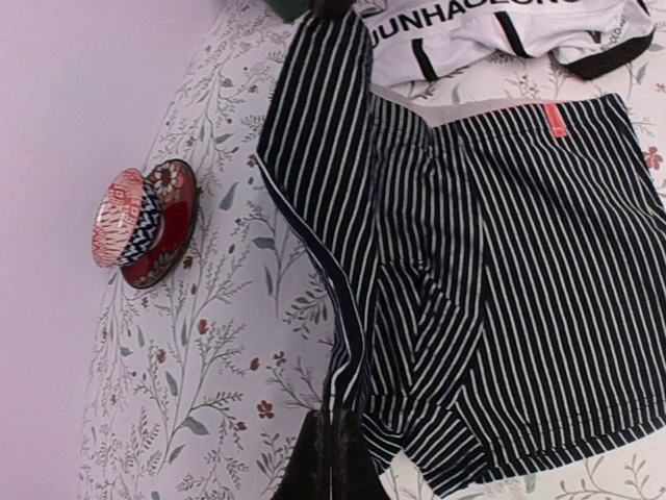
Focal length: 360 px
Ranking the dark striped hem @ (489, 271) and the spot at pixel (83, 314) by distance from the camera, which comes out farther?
The spot at pixel (83, 314)
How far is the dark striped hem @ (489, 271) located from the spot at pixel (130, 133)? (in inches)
Approximately 19.2in
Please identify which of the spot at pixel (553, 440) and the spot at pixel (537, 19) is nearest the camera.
The spot at pixel (553, 440)
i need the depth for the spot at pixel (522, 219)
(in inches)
Approximately 8.1in
